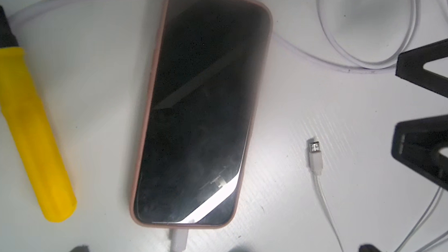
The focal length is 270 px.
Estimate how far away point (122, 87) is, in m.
0.17
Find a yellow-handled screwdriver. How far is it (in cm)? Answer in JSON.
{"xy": [2, 54], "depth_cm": 13.6}
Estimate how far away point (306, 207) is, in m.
0.23
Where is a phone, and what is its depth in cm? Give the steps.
Location: (216, 25)
Edge pixels: (147, 99), (252, 120)
Size in the image = sqrt((252 - 147)^2 + (120 - 99)^2) = 107 px
True size: about 7.1 cm
Depth = focal length * true size / size in the image = 270 * 7.1 / 107 = 17.9 cm
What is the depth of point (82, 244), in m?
0.17
